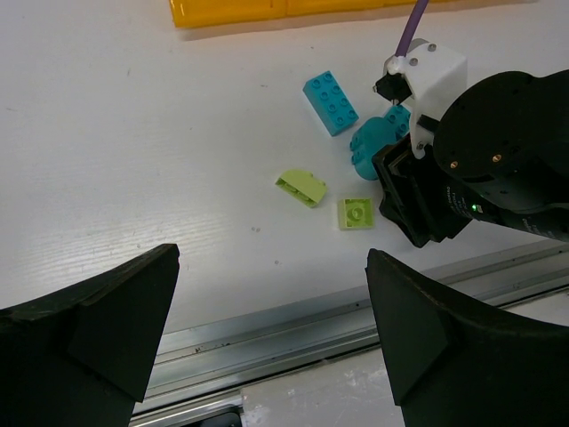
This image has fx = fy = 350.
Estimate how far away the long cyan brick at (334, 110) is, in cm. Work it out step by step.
Actual size ≈ 6.6 cm
Endpoints: (314, 77), (346, 129)
Size in the image = √((346 - 314)² + (129 - 77)²) = 61 px
Distance from the camera = focal length · actual size / size in the image = 350 · 6.6 / 61 = 37.9 cm
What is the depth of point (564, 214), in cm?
19.1
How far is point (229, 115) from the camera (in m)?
0.376
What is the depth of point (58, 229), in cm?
33.1
